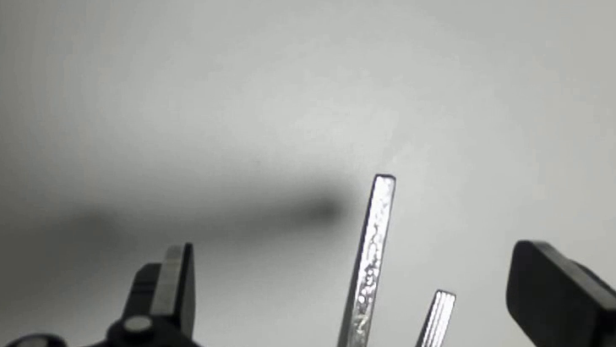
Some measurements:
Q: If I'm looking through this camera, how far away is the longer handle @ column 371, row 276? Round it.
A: 9 in
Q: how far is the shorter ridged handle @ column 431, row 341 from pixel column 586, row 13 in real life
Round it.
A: 6 in
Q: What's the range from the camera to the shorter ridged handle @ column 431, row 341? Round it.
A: 9 in
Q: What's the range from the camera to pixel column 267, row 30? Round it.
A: 8 in
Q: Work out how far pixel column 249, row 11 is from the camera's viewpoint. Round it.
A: 8 in
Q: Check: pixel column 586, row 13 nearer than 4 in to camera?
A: no
